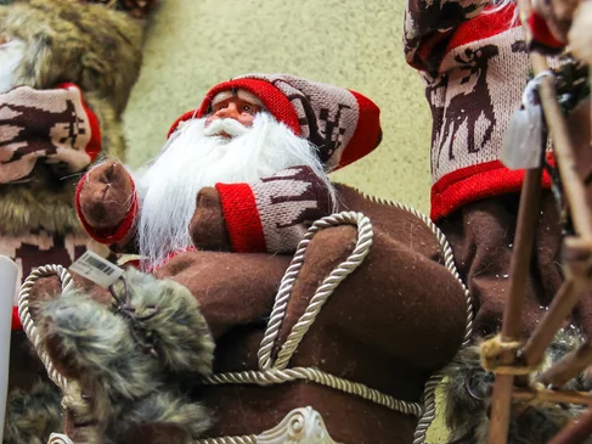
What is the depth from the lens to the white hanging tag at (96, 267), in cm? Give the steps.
Edges: (78, 258), (117, 281)
Real span across the view: about 3.9 cm
Span in pixels = sqrt((117 - 78)^2 + (281 - 258)^2) = 45 px
Focal length: about 900 px
Distance = focal length * real span / span in pixels = 900 * 3.9 / 45 = 78.0 cm
